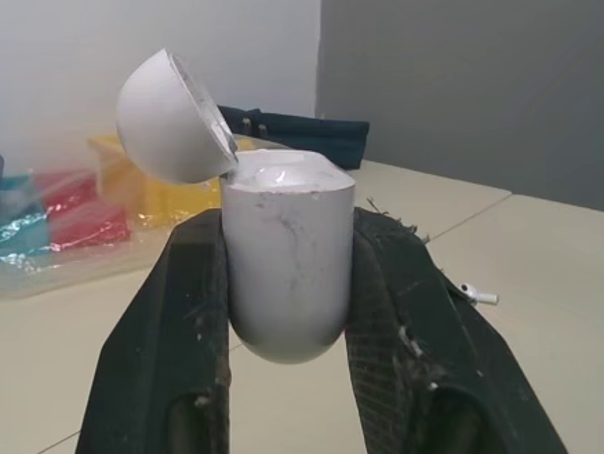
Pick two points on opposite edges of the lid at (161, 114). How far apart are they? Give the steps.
Physical size ≈ 1.9 cm
Endpoints: (134, 73), (205, 180)
Size in pixels = sqrt((205 - 134)^2 + (180 - 73)^2) = 128 px
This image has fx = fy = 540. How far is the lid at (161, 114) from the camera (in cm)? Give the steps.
Distance from the camera = focal length * physical size / size in pixels = 540 * 1.9 / 128 = 8.0 cm
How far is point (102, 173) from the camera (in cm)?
55.3
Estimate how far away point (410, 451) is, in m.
0.063
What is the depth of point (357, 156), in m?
0.779
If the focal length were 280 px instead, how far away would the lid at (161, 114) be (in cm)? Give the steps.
Distance from the camera = focal length * physical size / size in pixels = 280 * 1.9 / 128 = 4.2 cm
